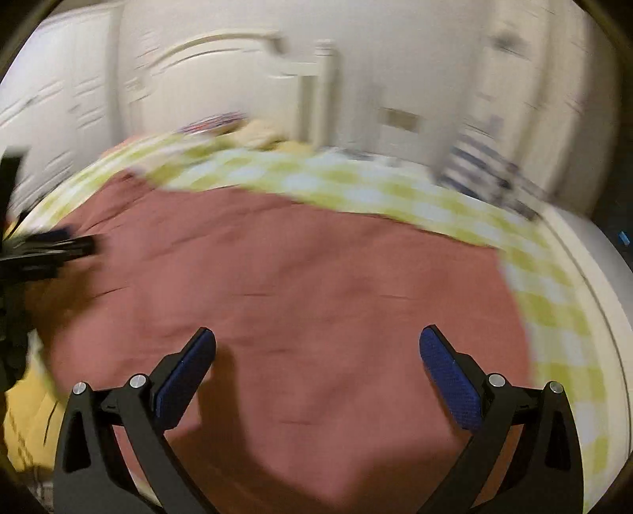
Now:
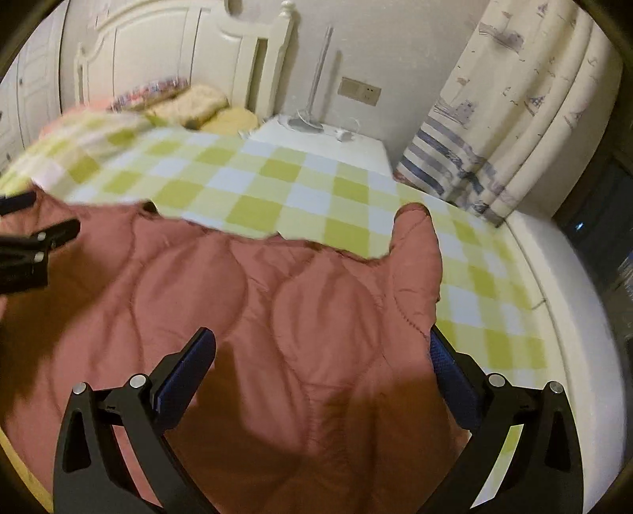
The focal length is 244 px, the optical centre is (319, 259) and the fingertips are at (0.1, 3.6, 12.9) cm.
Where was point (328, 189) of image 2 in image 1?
[373, 188]
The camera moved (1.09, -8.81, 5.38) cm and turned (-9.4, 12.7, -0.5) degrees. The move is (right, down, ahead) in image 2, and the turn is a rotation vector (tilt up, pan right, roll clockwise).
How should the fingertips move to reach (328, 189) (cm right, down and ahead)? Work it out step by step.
Same point in image 1: (373, 188)
Lens distortion: small
With the camera's turn undone = (373, 188) rotated by (9.4, -12.7, 0.5) degrees = (320, 145)
Shift in y = 145 - 189 = -44 px
Pixels from centre = 145 - 259 = -114 px
Depth = (focal length * move down - pixels from centre * move ahead) / shift = (244 * (-8.81) - (-114) * 5.38) / (-44) = (-2149.64 - (-613.32)) / (-44) = -1536.32 / (-44) = 34.9 cm
Right of the camera ~ 1.4 cm
Down from the camera ~ -10.4 cm
Offset = (right, down, depth) - fingertips = (1.4, -10.4, 34.9) - (0.1, 3.6, 12.9) = (1.3, -14.0, 22.0) cm
Would closing now pinch that exact spot? no
